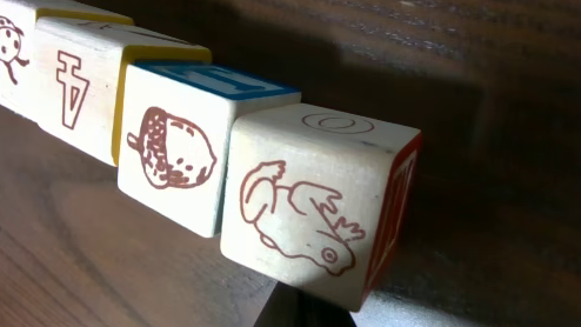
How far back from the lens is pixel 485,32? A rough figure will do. 7 cm
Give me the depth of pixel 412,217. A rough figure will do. 9 cm
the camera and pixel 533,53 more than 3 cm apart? Yes
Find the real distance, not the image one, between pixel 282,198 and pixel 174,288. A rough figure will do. 9 cm
